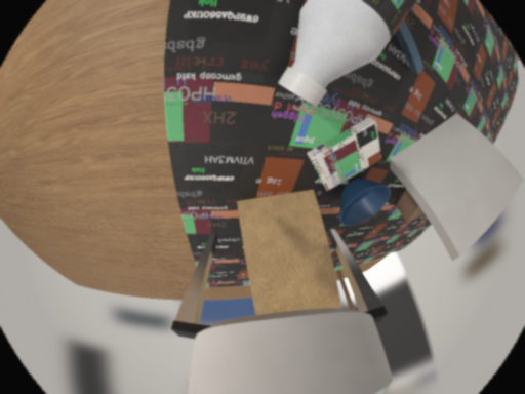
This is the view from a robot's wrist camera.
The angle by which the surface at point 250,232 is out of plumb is 20 deg.
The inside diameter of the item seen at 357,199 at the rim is 8.0cm.
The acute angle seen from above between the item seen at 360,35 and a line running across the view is 61 deg.
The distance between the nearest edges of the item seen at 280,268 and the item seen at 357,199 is 3.0cm.
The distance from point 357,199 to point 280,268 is 15.8cm.
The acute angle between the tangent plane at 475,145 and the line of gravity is 0 deg.
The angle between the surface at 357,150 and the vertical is 90 deg.
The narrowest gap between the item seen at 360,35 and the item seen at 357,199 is 12.7cm.
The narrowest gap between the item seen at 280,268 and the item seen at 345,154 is 1.5cm.
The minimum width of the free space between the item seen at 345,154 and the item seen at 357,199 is 1.6cm.
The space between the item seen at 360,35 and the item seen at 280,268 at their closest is 12.5cm.
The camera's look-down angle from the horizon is 42 deg.
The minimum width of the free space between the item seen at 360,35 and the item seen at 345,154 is 6.3cm.
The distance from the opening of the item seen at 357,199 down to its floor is 2.7cm.
